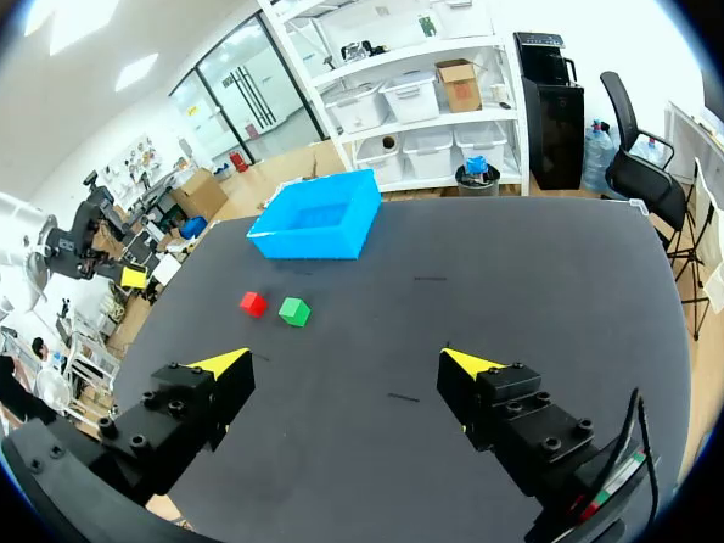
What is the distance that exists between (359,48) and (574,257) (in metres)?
1.50

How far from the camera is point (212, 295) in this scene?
50.9 cm

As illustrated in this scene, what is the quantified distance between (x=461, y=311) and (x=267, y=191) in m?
2.97

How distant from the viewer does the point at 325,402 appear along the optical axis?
276 millimetres

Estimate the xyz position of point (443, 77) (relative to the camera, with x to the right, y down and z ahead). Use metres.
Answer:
(0.403, -0.935, 0.939)

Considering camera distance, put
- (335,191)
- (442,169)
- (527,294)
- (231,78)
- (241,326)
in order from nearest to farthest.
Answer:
1. (527,294)
2. (241,326)
3. (335,191)
4. (442,169)
5. (231,78)

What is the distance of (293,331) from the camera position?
36.4 cm

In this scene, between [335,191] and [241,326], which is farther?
[335,191]

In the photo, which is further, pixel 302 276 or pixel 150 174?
pixel 150 174

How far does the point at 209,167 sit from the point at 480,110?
4.92 meters

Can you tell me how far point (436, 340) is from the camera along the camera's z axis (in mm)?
280

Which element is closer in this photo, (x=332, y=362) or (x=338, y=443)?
(x=338, y=443)

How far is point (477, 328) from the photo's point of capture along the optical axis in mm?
270

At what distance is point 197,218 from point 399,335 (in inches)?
138.84

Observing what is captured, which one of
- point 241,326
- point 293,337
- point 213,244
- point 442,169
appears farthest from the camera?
point 442,169

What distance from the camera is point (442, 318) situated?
0.29 meters

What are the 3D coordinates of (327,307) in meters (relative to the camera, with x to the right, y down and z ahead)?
(-0.050, 0.053, 0.373)

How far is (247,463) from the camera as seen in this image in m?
0.24

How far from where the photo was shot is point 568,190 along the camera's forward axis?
1.21 meters

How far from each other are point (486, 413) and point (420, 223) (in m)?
0.38

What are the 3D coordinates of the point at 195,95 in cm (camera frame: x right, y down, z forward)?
(-292.3, -307.5, 300.7)

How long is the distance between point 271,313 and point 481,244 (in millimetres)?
344

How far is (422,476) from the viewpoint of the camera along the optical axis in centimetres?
18.5
